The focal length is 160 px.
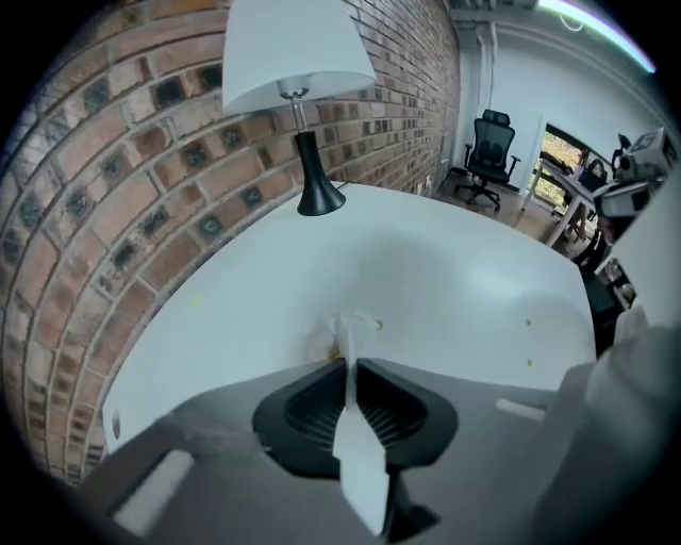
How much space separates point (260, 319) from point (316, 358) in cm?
7.7

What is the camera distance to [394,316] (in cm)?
14.6

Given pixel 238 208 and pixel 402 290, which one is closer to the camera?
pixel 402 290

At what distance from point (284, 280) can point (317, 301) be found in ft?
0.186

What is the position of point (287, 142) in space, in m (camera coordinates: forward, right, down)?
(0.273, -0.122, -0.295)

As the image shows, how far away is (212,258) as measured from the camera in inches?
9.98

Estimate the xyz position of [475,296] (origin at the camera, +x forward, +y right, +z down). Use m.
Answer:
(0.143, 0.138, 0.018)

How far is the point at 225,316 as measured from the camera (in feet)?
0.561

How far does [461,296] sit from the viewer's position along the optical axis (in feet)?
0.481

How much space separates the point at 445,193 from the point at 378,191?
2.065 metres

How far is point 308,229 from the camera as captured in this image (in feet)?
0.833

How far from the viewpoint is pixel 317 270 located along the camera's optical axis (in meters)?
0.195

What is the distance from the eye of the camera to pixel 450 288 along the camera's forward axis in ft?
0.504

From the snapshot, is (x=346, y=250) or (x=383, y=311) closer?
(x=383, y=311)

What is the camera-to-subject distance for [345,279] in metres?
0.181

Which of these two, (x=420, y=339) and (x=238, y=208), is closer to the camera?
(x=420, y=339)

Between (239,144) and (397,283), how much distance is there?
350 millimetres

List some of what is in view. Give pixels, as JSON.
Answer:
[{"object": "brick wall", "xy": [108, 193]}, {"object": "tissue", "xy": [348, 329]}, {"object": "lamp", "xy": [300, 97]}]
